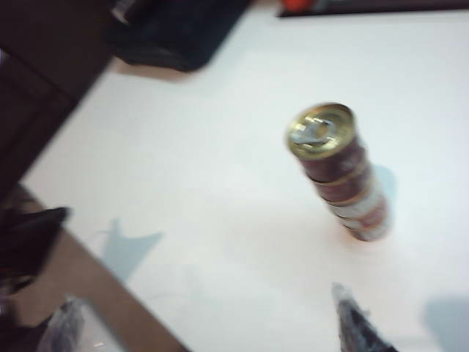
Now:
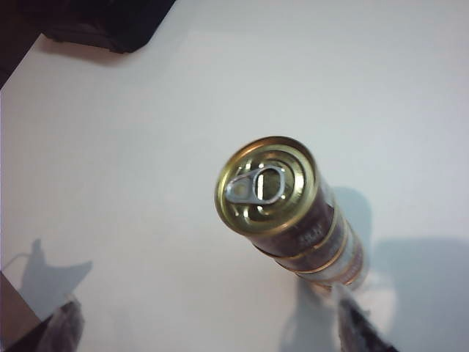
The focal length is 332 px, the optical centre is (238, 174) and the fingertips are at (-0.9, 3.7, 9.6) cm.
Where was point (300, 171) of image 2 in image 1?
[343, 123]
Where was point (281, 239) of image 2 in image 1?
[328, 163]
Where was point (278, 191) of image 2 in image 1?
[327, 133]
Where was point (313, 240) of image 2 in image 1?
[349, 167]
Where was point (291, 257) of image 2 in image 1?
[334, 184]
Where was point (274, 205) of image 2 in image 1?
[324, 143]
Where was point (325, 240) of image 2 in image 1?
[358, 172]
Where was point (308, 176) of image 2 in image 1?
[348, 125]
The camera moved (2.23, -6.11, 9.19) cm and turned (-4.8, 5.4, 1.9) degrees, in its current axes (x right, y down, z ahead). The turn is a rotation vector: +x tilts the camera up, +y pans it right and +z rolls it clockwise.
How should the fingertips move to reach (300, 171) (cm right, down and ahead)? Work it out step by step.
Same point in image 1: (343, 123)
Lens distortion: small
With the camera's turn undone = (343, 123) rotated by (4.8, -5.4, -1.9) degrees = (309, 93)
Shift in y = 93 - 171 = -78 px
Pixels from centre = 93 - 174 = -81 px
Depth = (focal length · move down - pixels from centre · move ahead) / shift = (332 · (-6.11) - (-81) · 9.19) / (-78) = (-2028.52 - (-744.39)) / (-78) = -1284.13 / (-78) = 16.5 cm
Right of the camera = (x - centre x) · depth / focal length = (300 - 238) · 16.5 / 332 = 3.1 cm
Down from the camera = (y - centre y) · depth / focal length = (171 - 174) · 16.5 / 332 = -0.1 cm
Offset = (right, down, depth) - fingertips = (3.1, -0.1, 16.5) - (-0.9, 3.7, 9.6) = (4.0, -3.8, 6.9) cm
Would the fingertips close on that exact spot? no
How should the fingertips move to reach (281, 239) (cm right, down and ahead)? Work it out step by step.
Same point in image 1: (328, 163)
Lens distortion: small
With the camera's turn undone = (328, 163) rotated by (4.8, -5.4, -1.9) degrees = (295, 133)
Shift in y = 133 - 239 = -106 px
Pixels from centre = 133 - 174 = -41 px
Depth = (focal length · move down - pixels from centre · move ahead) / shift = (332 · (-6.11) - (-41) · 9.19) / (-106) = (-2028.52 - (-376.79)) / (-106) = -1651.73 / (-106) = 15.6 cm
Right of the camera = (x - centre x) · depth / focal length = (281 - 238) · 15.6 / 332 = 2.0 cm
Down from the camera = (y - centre y) · depth / focal length = (239 - 174) · 15.6 / 332 = 3.1 cm
Offset = (right, down, depth) - fingertips = (2.0, 3.1, 15.6) - (-0.9, 3.7, 9.6) = (2.9, -0.6, 6.0) cm
Would the fingertips close on that exact spot? no
